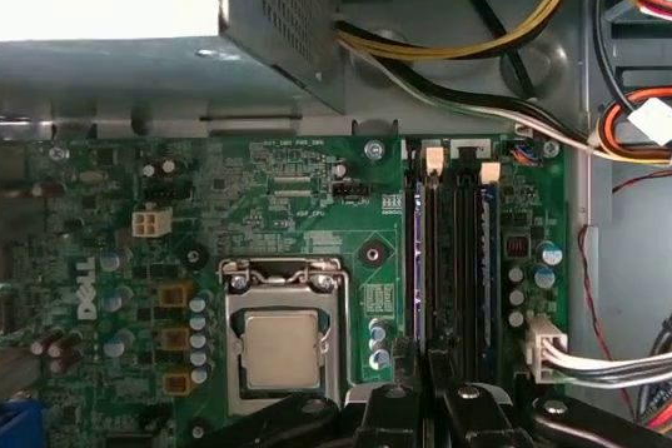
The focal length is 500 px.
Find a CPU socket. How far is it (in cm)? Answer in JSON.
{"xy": [282, 347], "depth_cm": 20.2}
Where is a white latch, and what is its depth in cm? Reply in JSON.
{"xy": [431, 157], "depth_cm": 18.9}
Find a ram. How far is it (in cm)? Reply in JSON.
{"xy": [418, 258], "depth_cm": 19.8}
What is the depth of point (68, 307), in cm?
20.8
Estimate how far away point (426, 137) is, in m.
0.20
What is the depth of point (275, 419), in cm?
9.9
